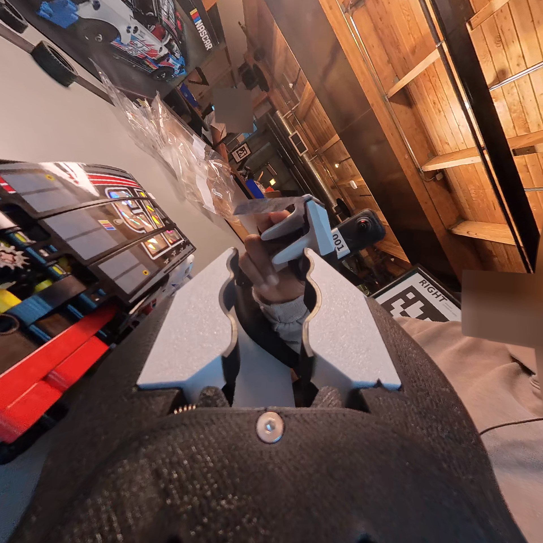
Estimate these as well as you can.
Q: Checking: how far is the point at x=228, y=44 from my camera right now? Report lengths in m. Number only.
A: 4.846
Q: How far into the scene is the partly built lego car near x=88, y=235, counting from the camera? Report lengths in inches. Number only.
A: 4.1
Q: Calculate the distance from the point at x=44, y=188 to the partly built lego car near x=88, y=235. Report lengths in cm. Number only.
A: 2.4
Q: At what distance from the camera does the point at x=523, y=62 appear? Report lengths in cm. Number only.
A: 208.2
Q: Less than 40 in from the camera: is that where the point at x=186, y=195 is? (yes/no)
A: yes
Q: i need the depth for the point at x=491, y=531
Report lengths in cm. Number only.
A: 4.0
